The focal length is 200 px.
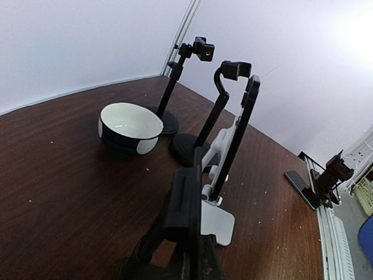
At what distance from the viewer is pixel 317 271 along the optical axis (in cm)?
28.1

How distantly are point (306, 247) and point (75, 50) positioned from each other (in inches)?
27.14

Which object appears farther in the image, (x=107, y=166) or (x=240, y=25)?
(x=240, y=25)

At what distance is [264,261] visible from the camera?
0.877 ft

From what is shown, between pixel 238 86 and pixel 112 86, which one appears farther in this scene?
pixel 238 86

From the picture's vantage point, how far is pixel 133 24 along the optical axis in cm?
50.6

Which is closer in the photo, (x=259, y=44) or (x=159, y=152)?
(x=159, y=152)

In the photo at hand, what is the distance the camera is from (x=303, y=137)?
73.4 centimetres

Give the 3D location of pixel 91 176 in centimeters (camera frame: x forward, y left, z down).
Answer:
(27.0, 15.3, 4.5)

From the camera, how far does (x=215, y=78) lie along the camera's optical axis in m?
0.340

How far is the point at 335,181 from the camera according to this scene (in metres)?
0.512

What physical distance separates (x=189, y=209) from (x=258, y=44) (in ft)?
2.552

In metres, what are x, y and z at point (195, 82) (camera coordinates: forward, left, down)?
(0.841, -0.015, -0.283)

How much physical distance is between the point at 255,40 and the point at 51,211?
0.814m

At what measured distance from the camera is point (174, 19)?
0.668m

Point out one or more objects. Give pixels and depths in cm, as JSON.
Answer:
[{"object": "dark bowl", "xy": [129, 127], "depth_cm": 36.9}, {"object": "white stand", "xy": [224, 219], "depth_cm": 30.4}]

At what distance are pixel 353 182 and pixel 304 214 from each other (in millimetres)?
535

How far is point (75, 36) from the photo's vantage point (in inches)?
14.18
